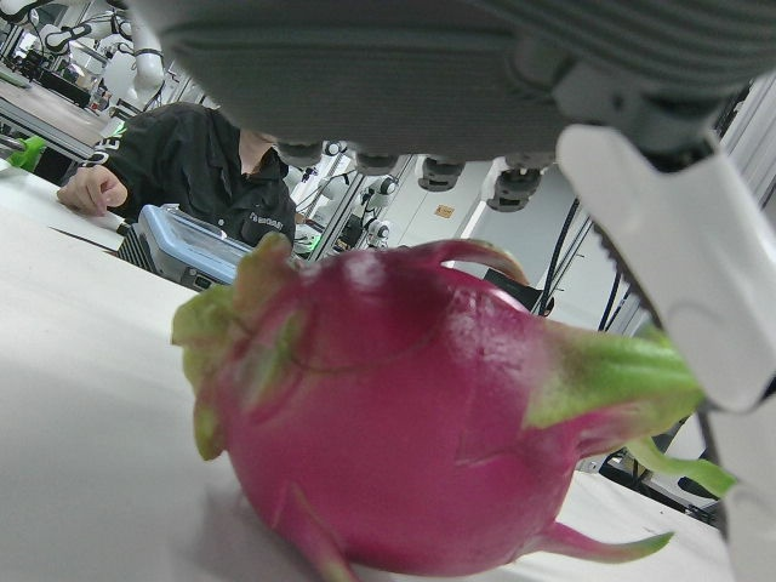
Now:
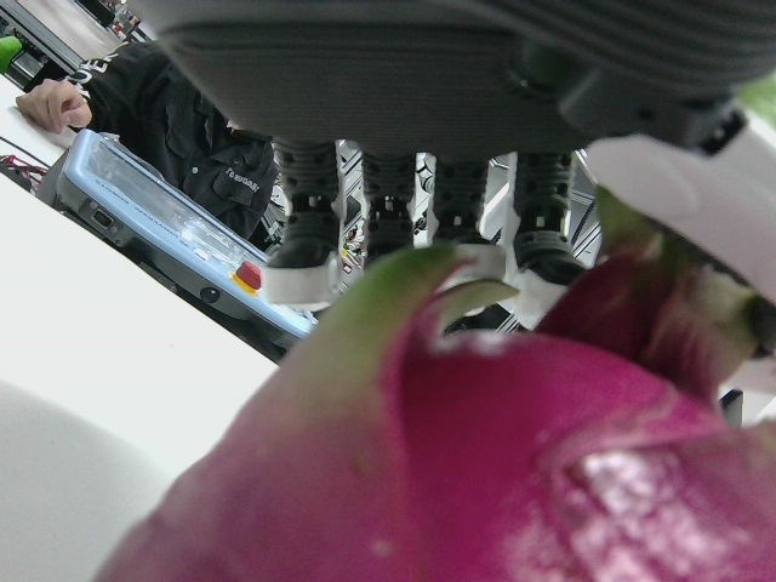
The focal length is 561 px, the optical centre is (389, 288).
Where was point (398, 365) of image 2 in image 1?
moved
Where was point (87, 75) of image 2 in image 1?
[104, 155]
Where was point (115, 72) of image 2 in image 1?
[129, 146]
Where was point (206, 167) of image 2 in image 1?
[231, 217]
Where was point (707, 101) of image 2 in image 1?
on the gripper
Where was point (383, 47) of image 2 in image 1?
moved
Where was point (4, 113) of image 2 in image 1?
[52, 208]
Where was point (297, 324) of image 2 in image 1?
hidden
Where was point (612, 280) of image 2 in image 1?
moved
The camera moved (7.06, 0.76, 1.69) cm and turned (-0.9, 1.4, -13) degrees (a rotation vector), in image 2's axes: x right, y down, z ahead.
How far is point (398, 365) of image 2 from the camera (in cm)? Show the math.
In image 1: it moved, so can't triangulate
Depth by eye ≈ 8.1 cm
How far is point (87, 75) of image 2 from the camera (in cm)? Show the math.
In image 1: (104, 155)
Lens distortion: small
Without the rotation = (104, 155) rotated by (0.9, -1.4, 13) degrees = (124, 81)
Parallax in x = 124 − 87 = 37 px
Pixels from centre = 124 − 389 = -265 px
Depth = (focal length × move right − pixels from centre × move ahead) / parallax = (561 × 7.06 − (-265) × 1.69) / 37 = (3960.66 − (-447.85)) / 37 = 4408.51 / 37 = 119.1 cm
